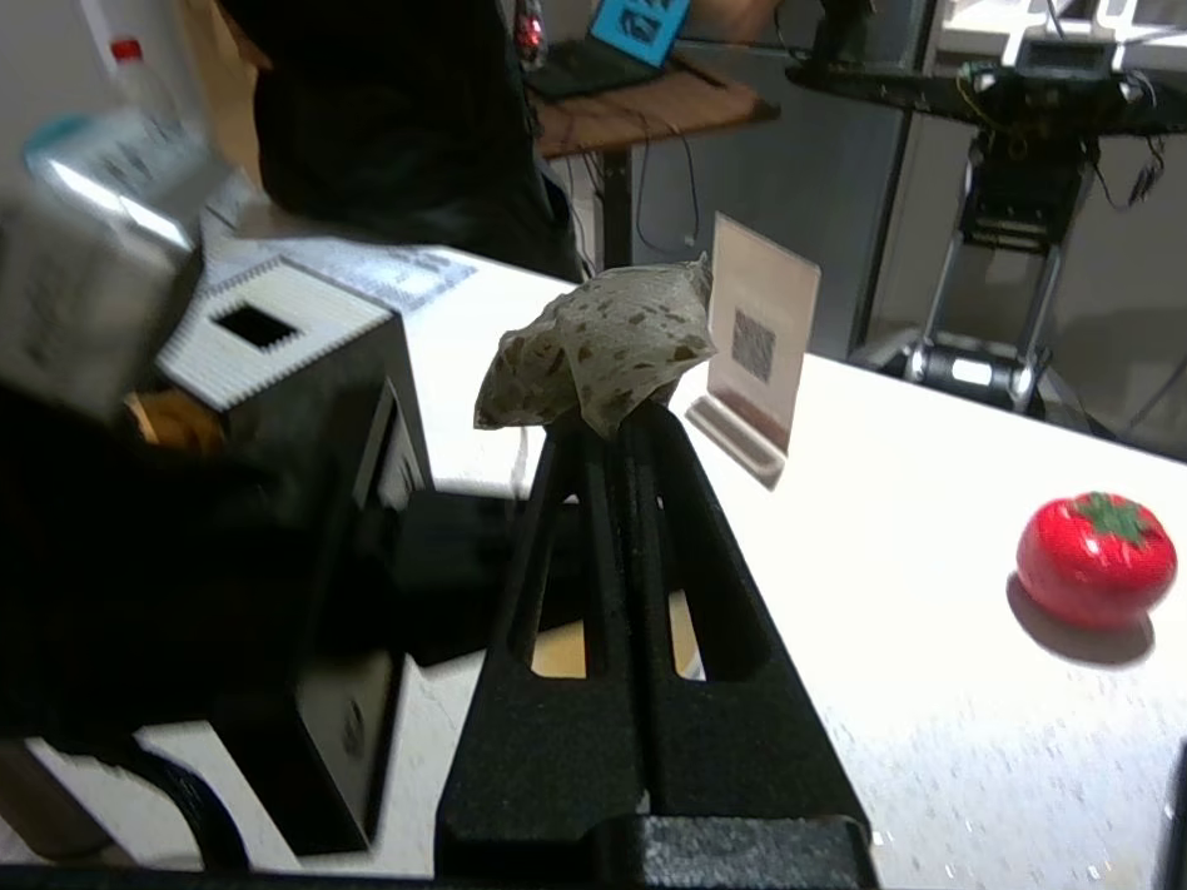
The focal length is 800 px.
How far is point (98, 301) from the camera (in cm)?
13.9
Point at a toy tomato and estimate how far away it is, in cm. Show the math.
Position in the image: (1098, 558)
Edges: (1065, 621), (1126, 499)
Span in pixels = sqrt((1126 - 1065)**2 + (621 - 499)**2) = 136 px
Real span ~ 7.7 cm
Depth = focal length * real span / span in pixels = 800 * 7.7 / 136 = 45.3 cm
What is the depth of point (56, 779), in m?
0.448
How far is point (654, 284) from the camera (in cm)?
11.3
